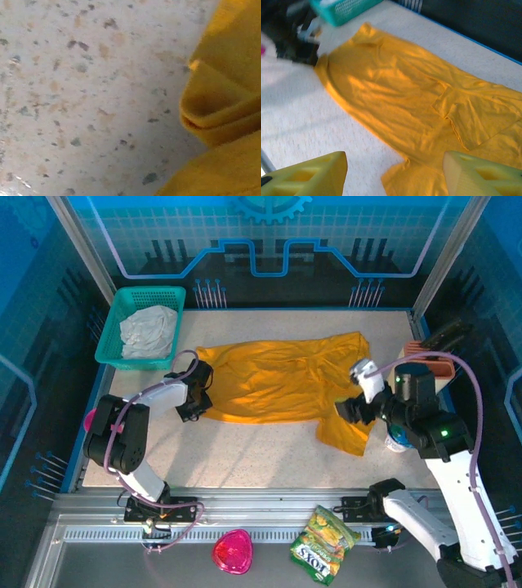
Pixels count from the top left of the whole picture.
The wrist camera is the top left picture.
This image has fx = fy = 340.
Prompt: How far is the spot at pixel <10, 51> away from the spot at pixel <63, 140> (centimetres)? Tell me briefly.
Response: They're about 2.8cm apart.

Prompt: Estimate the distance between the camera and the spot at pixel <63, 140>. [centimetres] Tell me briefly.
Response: I'd say 9.6cm.

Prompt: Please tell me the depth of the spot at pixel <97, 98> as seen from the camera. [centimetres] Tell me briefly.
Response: I'd say 9.4cm.

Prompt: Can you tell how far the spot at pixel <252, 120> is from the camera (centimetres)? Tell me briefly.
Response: The camera is 8.4cm from the spot at pixel <252, 120>.

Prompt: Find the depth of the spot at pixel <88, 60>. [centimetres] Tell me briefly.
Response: It's roughly 9.3cm from the lens.

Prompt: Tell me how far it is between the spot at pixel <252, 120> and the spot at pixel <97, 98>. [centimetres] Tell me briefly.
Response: Close to 4.1cm.

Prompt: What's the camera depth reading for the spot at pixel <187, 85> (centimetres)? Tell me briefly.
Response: Roughly 8.8cm.

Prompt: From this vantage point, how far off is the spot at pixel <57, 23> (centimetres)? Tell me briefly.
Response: Estimated at 9.3cm.

